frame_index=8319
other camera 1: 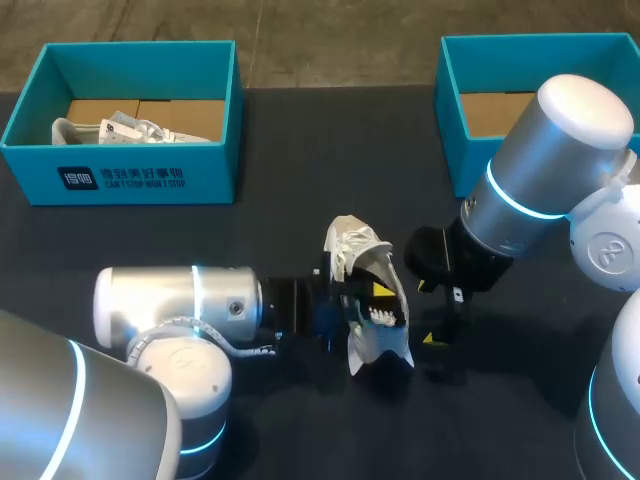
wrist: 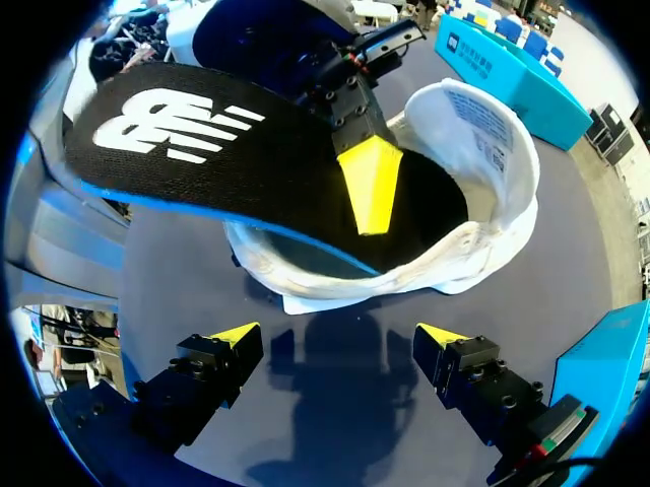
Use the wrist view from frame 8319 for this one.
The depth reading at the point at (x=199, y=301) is 19 cm.
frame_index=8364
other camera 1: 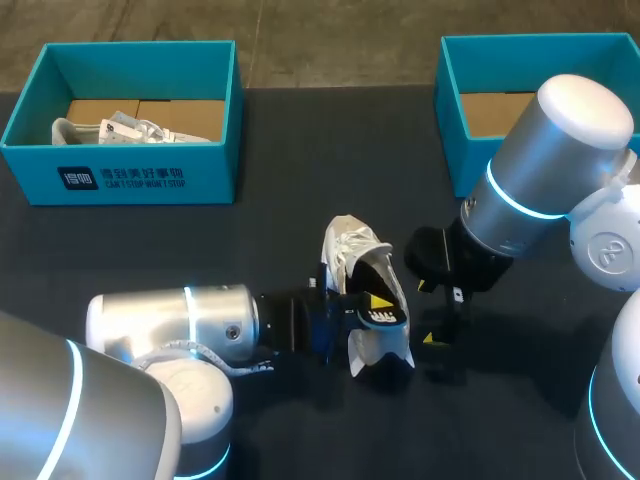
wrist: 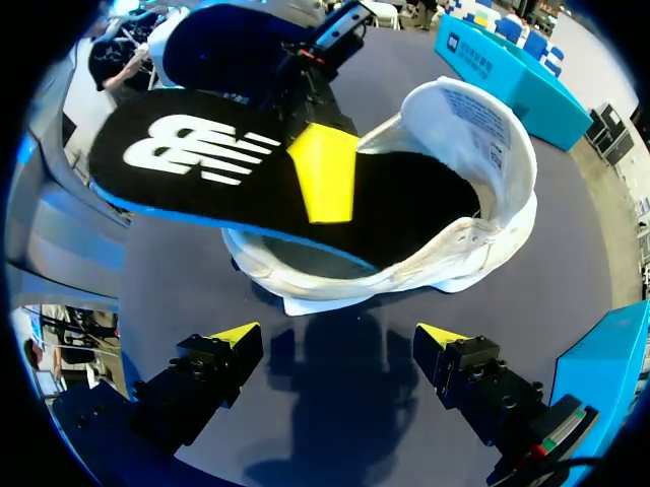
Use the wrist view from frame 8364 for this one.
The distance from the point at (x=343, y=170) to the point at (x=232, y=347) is 8 cm.
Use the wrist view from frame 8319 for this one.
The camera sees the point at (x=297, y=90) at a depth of 10 cm.
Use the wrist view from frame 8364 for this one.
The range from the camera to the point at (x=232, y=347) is 7 cm.
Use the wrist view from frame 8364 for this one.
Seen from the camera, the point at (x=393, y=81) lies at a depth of 29 cm.
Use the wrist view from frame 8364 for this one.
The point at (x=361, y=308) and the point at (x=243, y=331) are 12 cm apart.
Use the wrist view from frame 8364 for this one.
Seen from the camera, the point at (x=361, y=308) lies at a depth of 19 cm.
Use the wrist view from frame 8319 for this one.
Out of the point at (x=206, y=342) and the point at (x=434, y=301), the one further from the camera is the point at (x=434, y=301).
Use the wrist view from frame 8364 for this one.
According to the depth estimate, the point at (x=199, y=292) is 19 cm from the camera.
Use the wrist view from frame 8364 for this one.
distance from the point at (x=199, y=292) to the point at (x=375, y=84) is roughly 40 cm
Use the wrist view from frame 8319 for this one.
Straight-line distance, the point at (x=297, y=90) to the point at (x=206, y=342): 14 cm.
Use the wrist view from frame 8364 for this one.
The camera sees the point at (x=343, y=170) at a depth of 8 cm.
